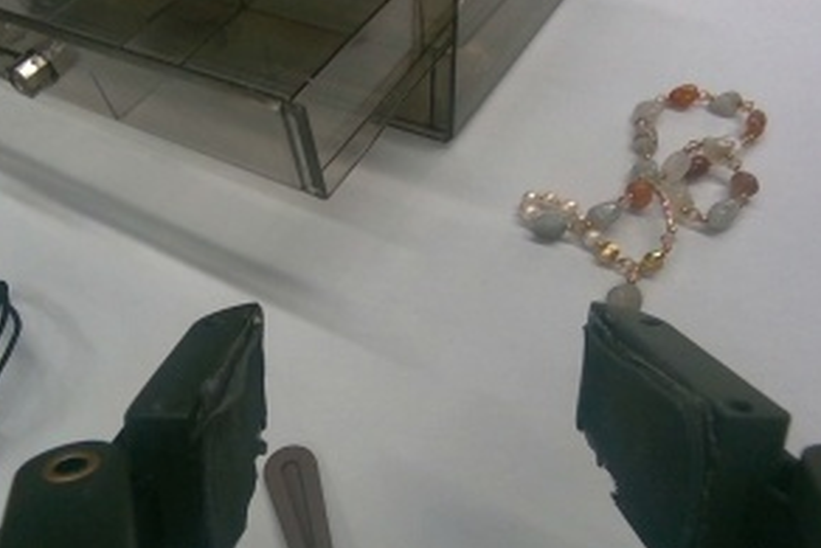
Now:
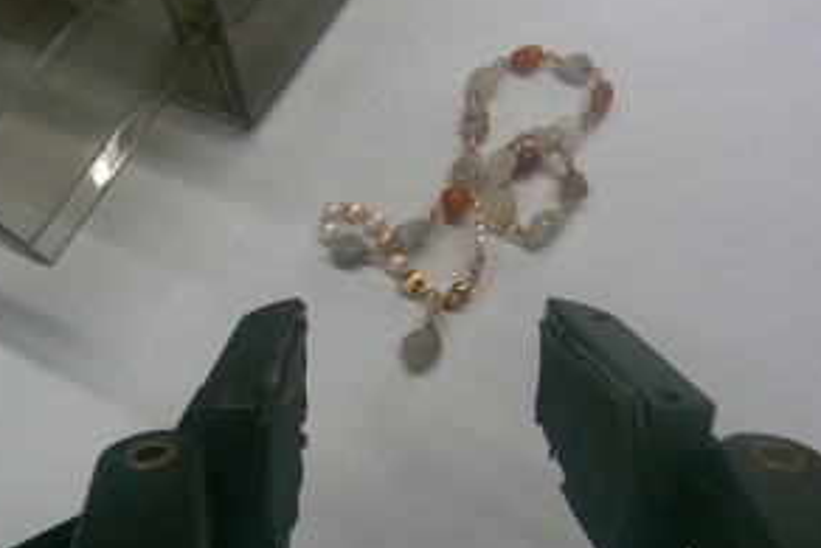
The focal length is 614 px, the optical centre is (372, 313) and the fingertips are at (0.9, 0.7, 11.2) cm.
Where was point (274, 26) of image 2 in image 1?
[480, 57]
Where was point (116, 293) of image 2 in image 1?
[342, 256]
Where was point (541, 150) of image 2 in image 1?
[710, 158]
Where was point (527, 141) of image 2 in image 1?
[698, 149]
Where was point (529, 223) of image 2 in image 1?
[709, 210]
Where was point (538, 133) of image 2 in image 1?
[708, 142]
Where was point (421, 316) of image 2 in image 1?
[618, 280]
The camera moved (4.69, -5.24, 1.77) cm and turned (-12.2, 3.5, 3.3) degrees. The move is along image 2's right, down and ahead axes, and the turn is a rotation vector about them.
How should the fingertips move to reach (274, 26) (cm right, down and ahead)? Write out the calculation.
Same point in image 1: (480, 57)
Lens distortion: small
Without the rotation = (480, 57) rotated by (12.2, -3.5, -3.3) degrees = (432, -117)
Disparity in x = 432 - 274 = 158 px
Pixels from centre = 432 - 372 = 60 px
Depth = (focal length * move right - pixels from centre * move ahead) / disparity = (614 * 4.69 - 60 * 1.77) / 158 = (2879.66 - 106.2) / 158 = 2773.46 / 158 = 17.6 cm
Right of the camera = (x - centre x) * depth / focal length = (274 - 372) * 17.6 / 614 = -2.8 cm
Down from the camera = (y - centre y) * depth / focal length = (26 - 313) * 17.6 / 614 = -8.2 cm
From the fingertips = (right, down, depth) - fingertips = (-2.8, -8.2, 17.6) - (0.9, 0.7, 11.2) = (-3.7, -8.9, 6.4) cm
Between the fingers? no
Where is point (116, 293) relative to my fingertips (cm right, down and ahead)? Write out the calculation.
Same point in image 1: (342, 256)
Lens distortion: small
Without the rotation = (342, 256) rotated by (12.2, -3.5, -3.3) degrees = (295, 122)
Disparity in x = 295 - 116 = 179 px
Pixels from centre = 295 - 372 = -77 px
Depth = (focal length * move right - pixels from centre * move ahead) / disparity = (614 * 4.69 - (-77) * 1.77) / 179 = (2879.66 - (-136.29)) / 179 = 3015.95 / 179 = 16.8 cm
Right of the camera = (x - centre x) * depth / focal length = (116 - 372) * 16.8 / 614 = -7.0 cm
Down from the camera = (y - centre y) * depth / focal length = (293 - 313) * 16.8 / 614 = -0.5 cm
From the fingertips = (right, down, depth) - fingertips = (-7.0, -0.5, 16.8) - (0.9, 0.7, 11.2) = (-7.9, -1.2, 5.6) cm
Between the fingers? no
